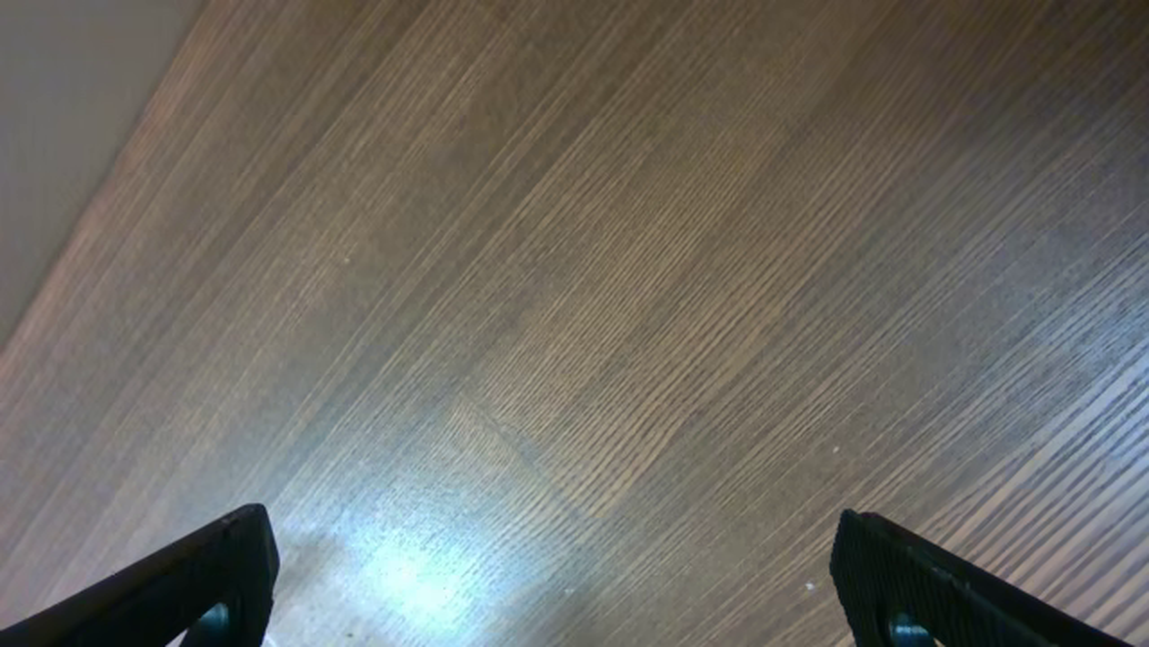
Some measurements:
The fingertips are 20.6 centimeters off the table.
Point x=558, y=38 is 0.0 centimeters above the table.
